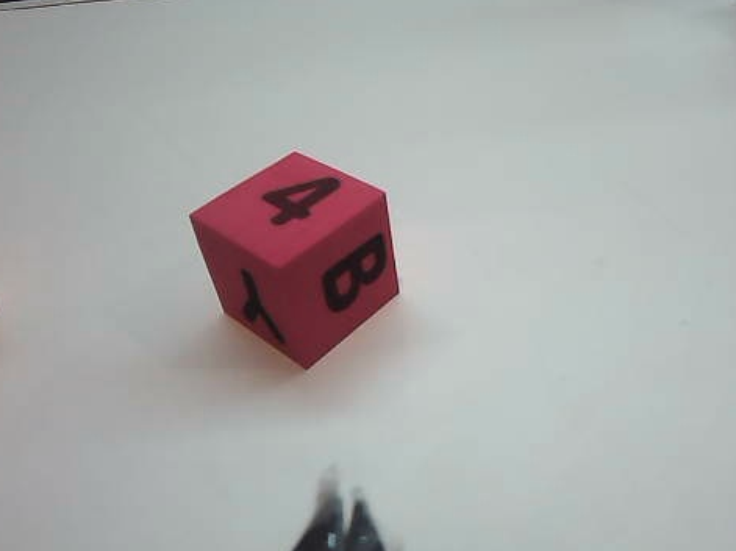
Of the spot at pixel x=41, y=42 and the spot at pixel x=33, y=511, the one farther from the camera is the spot at pixel x=41, y=42.
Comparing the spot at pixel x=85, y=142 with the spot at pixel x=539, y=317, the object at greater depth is the spot at pixel x=85, y=142.
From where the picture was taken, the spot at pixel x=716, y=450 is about 21.7 cm away.
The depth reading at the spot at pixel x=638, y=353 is 24.9 cm.
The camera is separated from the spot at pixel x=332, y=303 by 25.7 cm.
